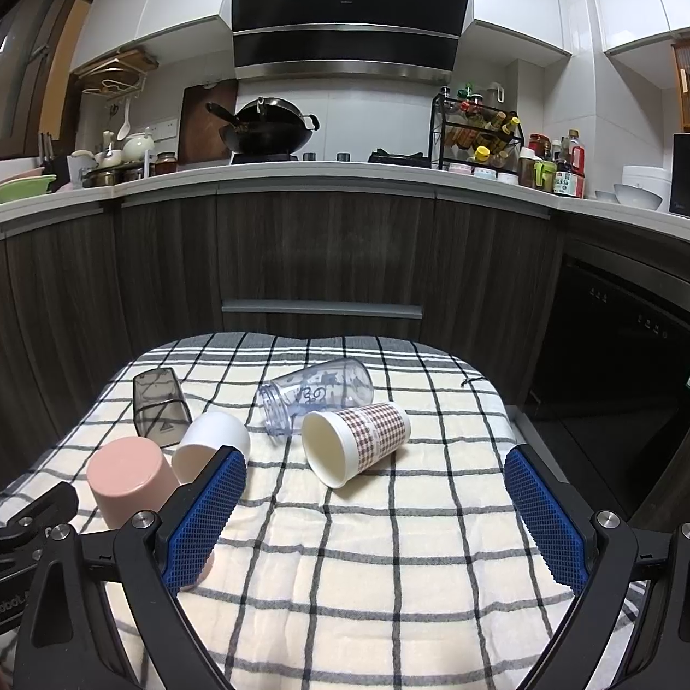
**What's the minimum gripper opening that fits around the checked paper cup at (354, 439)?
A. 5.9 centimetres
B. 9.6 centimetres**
A

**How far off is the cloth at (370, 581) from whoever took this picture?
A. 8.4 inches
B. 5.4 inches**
A

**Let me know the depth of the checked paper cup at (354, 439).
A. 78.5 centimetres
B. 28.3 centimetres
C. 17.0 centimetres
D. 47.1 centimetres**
B

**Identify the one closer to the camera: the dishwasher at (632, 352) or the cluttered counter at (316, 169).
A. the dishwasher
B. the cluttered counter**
A

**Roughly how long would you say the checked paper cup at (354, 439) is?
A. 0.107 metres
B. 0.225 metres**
A

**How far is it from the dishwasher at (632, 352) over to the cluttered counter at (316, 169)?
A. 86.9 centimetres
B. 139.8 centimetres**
A

